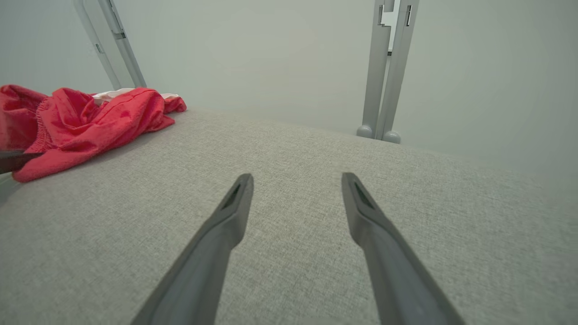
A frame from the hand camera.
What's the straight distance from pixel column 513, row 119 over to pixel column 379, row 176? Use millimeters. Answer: about 399 mm
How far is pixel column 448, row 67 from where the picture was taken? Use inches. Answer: about 17 in
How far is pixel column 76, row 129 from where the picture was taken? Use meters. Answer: about 0.27 m
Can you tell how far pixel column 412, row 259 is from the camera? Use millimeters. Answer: about 67 mm
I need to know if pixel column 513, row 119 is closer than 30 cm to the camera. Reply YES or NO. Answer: NO
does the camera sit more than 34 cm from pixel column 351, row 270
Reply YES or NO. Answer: NO
